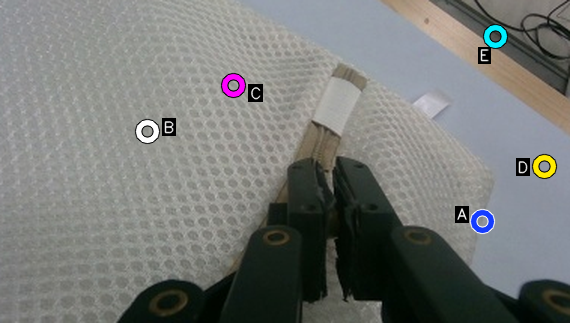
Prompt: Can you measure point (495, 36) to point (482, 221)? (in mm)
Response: 1250 mm.

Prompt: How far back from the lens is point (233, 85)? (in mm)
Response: 122 mm.

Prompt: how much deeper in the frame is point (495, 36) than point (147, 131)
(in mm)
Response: 991 mm.

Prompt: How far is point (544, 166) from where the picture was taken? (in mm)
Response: 155 mm.

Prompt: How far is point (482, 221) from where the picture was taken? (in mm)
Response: 133 mm.

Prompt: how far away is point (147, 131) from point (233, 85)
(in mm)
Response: 34 mm.

